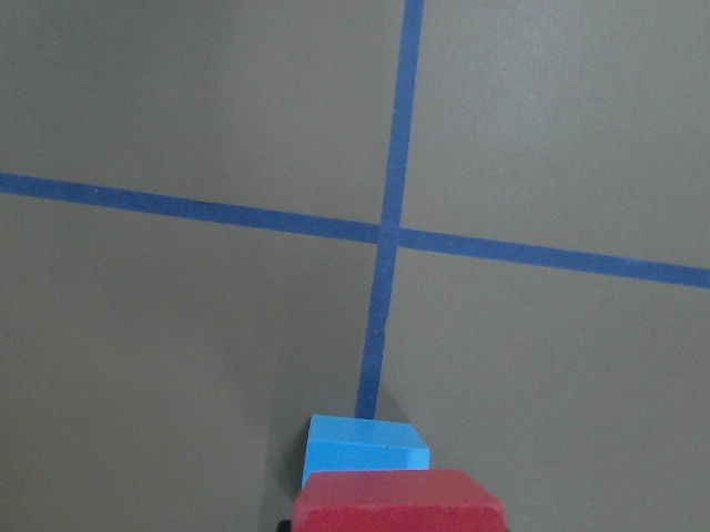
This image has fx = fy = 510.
[request] From the camera, how far is the red block at (397, 502)? In inches, please. Round it. Don't use digits.
[reply] Five inches
[request] Which has the larger distance to the camera, the point at (129, 167) or the blue block at (364, 446)?
[reply] The point at (129, 167)
[request] Could you check if the point at (462, 399) is closer to the camera than 20 inches? Write 1 for yes and 0 for no.
[reply] 1
[request] Let me know whether the point at (121, 153) is farther from the camera than 16 inches. Write 1 for yes and 0 for no.
[reply] 0
[request] How far into the scene is the point at (445, 471), counting from the camera? In inches, please. Round it. Don't use digits.
[reply] Six inches
